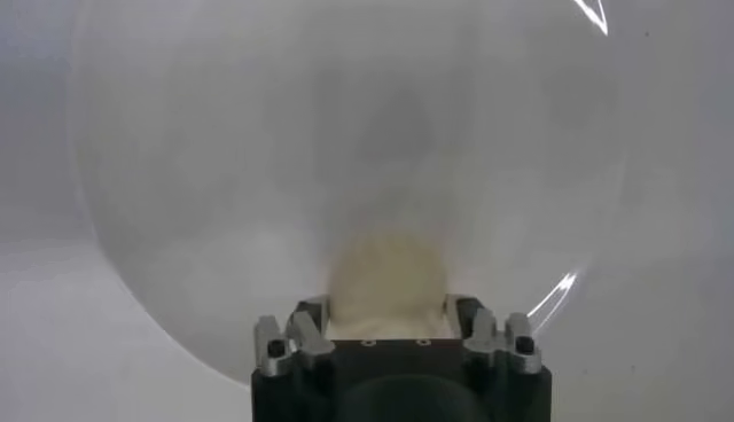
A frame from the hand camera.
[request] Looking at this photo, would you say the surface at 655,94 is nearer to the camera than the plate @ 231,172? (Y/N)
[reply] N
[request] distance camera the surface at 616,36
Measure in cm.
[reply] I'd estimate 24.8 cm.
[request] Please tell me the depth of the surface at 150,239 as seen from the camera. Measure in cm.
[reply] 20.8 cm.
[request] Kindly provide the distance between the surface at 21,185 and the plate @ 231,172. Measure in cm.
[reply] Just about 10.8 cm.
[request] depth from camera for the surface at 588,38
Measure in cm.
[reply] It's 24.1 cm away.
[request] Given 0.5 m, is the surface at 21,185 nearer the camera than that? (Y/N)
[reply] Y
